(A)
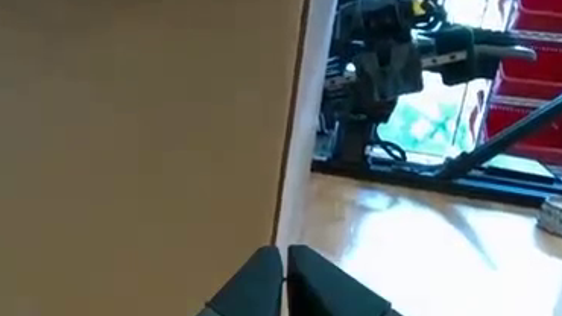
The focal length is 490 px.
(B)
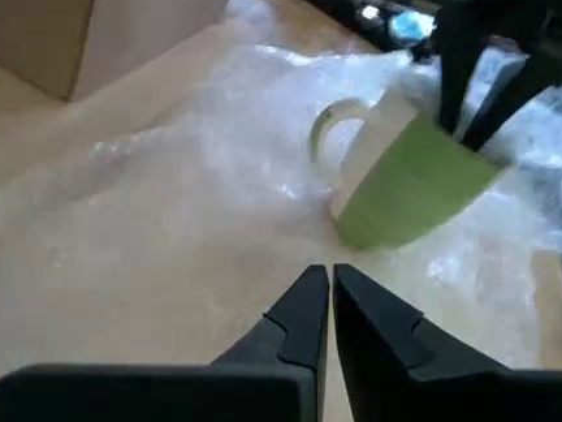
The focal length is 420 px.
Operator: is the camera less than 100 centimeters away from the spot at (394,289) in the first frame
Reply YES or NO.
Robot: YES
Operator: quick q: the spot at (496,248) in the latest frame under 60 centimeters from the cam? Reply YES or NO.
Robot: YES
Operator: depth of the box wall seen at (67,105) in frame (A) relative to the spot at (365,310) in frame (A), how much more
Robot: 18.4 centimeters
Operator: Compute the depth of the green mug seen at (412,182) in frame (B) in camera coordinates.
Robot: 24.5 centimeters
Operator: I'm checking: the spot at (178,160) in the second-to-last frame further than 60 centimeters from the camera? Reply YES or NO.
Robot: NO
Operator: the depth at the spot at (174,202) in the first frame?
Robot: 26.7 centimeters
